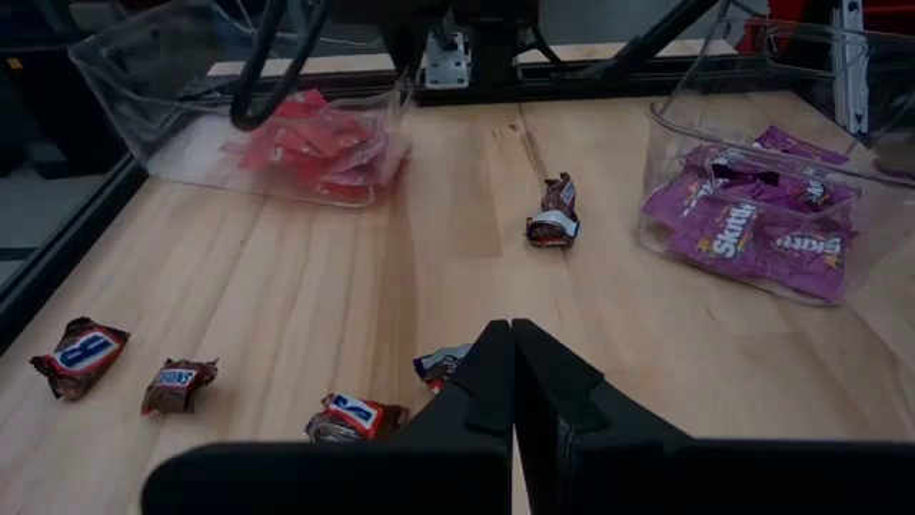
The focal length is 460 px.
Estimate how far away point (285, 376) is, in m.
0.285
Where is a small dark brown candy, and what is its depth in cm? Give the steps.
Position in the image: (182, 376)
Edge pixels: (179, 361), (179, 411)
Span in the image = 411 - 361 = 50 px
Real span ~ 2.8 cm
Depth = focal length * real span / span in the image = 460 * 2.8 / 50 = 25.8 cm
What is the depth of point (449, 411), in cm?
6.5
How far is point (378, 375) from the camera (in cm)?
28.4
